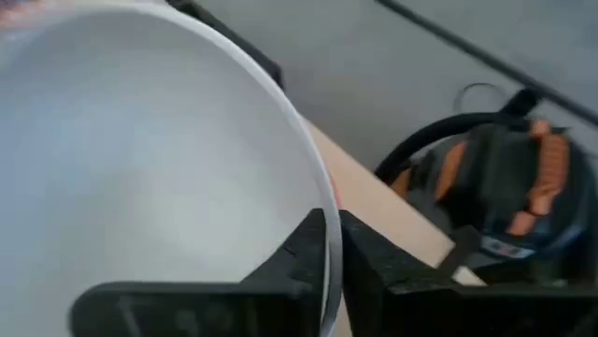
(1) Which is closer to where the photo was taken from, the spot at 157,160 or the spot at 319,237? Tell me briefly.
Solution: That would be the spot at 319,237.
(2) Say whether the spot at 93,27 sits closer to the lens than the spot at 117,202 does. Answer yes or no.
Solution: yes
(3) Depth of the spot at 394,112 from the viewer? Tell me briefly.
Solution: It's about 131.0 cm away.
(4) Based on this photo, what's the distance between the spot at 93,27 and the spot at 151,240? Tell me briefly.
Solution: Estimated: 8.8 cm.
